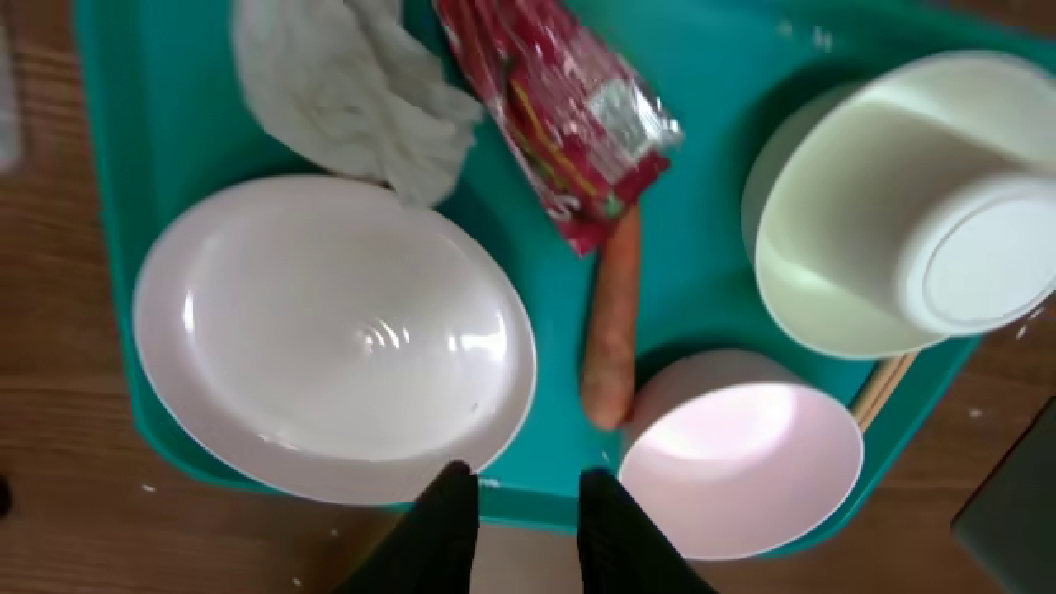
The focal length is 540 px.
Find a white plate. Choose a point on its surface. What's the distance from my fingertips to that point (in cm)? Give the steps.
Where the fingertips would meet: at (525, 488), depth ≈ 9.5 cm
White plate: at (335, 345), depth ≈ 27.0 cm
Ahead = object depth - fingertip depth = 27.0 - 9.5 = 17.5 cm
Right of the fingertips ≈ -9.8 cm
Down from the fingertips ≈ -1.0 cm
Total distance = √(ahead² + right² + down²) = √(17.5² + (-9.8)² + (-1.0)²) = 20.1 cm
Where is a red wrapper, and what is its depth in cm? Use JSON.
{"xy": [584, 122], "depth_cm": 21.0}
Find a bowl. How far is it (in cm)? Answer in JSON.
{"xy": [746, 447], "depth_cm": 31.2}
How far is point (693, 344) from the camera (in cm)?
27.8
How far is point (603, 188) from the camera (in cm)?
22.0
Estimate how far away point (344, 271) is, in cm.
25.1
